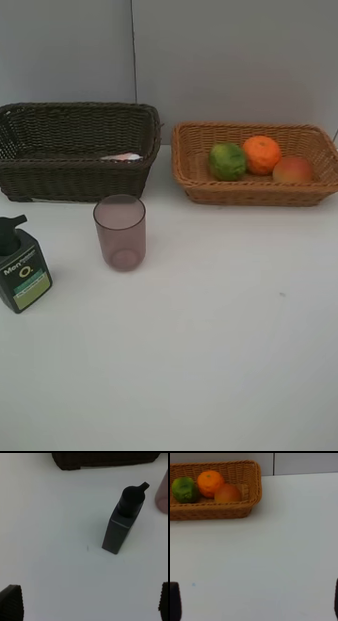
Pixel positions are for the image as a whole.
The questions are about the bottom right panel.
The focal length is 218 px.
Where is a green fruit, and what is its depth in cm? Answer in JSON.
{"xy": [184, 490], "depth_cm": 54.0}
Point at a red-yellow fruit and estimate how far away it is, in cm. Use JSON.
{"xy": [227, 493], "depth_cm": 51.9}
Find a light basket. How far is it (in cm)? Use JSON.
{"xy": [199, 513], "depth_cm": 51.5}
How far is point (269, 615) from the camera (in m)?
0.374
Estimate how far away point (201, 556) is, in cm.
47.1
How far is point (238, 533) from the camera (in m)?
0.511
